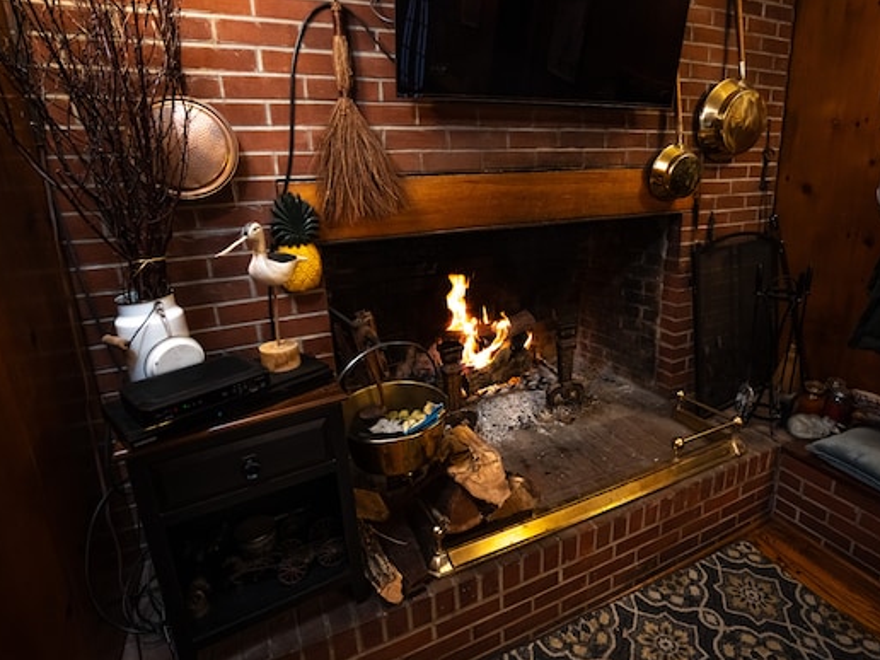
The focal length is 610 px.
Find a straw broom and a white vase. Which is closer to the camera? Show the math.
Straw broom: at (353, 152), depth ≈ 149.6 cm
White vase: at (156, 336), depth ≈ 129.0 cm
Depths: 129.0 < 149.6
Closer to the camera: white vase
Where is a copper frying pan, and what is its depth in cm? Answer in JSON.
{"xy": [730, 101], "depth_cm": 200.4}
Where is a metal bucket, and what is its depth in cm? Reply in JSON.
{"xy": [393, 444], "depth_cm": 148.2}
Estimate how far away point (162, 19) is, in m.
1.29
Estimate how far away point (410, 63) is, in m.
1.50
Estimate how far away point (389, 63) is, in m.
1.55
